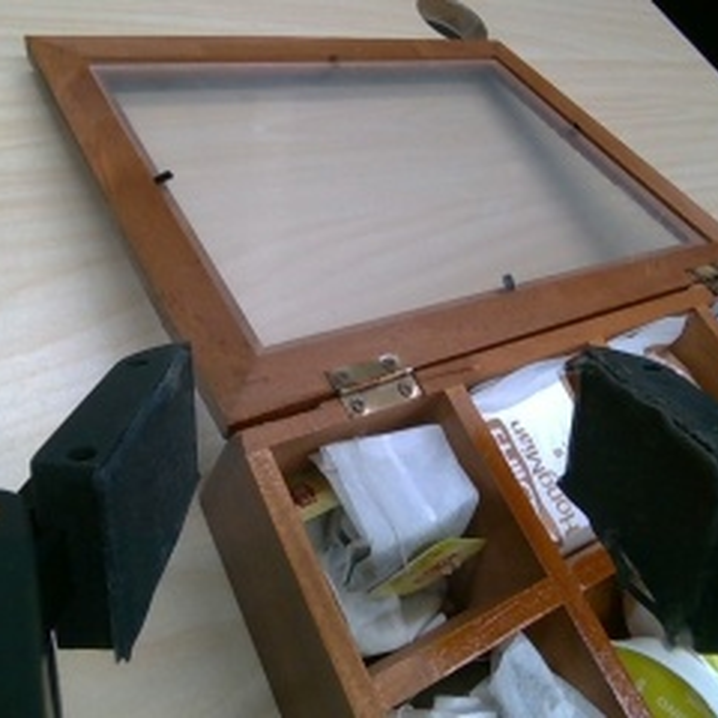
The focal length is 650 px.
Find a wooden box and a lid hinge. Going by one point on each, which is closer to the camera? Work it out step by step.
Wooden box: at (378, 172), depth ~ 30.4 cm
Lid hinge: at (372, 384), depth ~ 17.8 cm
Depths: 17.8 < 30.4
Closer: lid hinge
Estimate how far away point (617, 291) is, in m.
0.24
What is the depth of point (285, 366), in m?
0.17
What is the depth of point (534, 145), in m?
0.36
